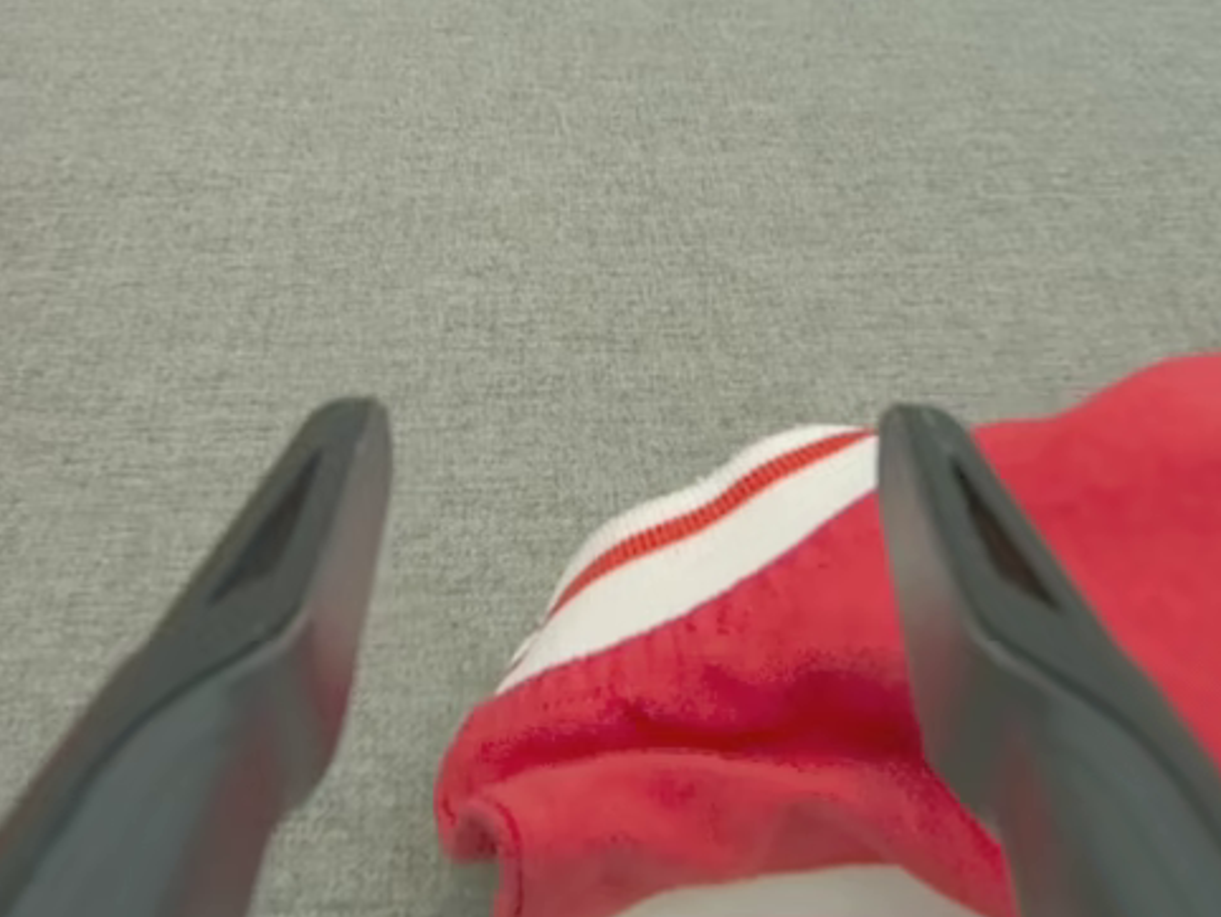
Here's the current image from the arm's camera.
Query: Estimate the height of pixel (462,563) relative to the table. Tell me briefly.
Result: Its height is 0.000 m.
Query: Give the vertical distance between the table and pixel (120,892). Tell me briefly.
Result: Its height is 0.081 m.
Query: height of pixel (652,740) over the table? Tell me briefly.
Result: Its height is 0.033 m.
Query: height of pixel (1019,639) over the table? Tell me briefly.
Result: It's 0.081 m up.
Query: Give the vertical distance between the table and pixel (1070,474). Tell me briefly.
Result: It's 0.048 m up.
